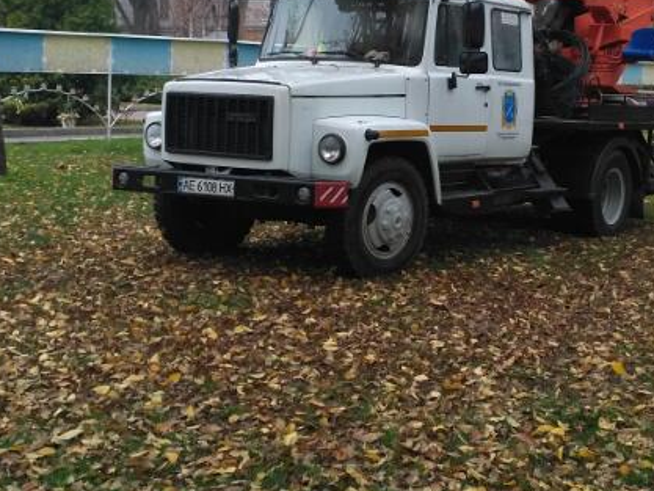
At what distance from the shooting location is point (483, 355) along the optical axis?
7.18 metres

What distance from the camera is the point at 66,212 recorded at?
473 inches

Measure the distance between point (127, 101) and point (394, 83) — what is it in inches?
717

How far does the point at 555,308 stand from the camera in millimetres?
8516

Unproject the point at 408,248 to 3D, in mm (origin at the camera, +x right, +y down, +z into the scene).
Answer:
(653, 24, 9336)

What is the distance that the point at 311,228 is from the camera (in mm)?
11618

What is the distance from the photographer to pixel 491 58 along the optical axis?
34.6ft

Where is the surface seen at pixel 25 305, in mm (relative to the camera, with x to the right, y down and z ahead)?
(-2014, 390, 8113)

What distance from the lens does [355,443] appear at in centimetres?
564

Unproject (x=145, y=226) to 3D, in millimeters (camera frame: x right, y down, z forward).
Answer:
(-1727, -189, 11355)

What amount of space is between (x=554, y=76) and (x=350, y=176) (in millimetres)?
4243

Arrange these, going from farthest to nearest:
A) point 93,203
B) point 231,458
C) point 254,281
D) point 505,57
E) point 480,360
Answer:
point 93,203, point 505,57, point 254,281, point 480,360, point 231,458

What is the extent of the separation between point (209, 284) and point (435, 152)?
87.4 inches

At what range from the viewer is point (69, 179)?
48.7 feet

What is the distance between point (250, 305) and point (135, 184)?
1701mm

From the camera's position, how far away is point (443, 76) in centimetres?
985

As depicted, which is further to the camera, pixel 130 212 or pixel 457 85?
pixel 130 212

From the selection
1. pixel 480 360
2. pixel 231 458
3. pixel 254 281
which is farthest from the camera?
pixel 254 281

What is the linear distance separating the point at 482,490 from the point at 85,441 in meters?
1.87

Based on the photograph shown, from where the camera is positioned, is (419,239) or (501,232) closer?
(419,239)

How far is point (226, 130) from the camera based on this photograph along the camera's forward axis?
907cm

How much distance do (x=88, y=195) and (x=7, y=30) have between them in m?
8.98

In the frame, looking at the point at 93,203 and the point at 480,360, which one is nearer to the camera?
the point at 480,360
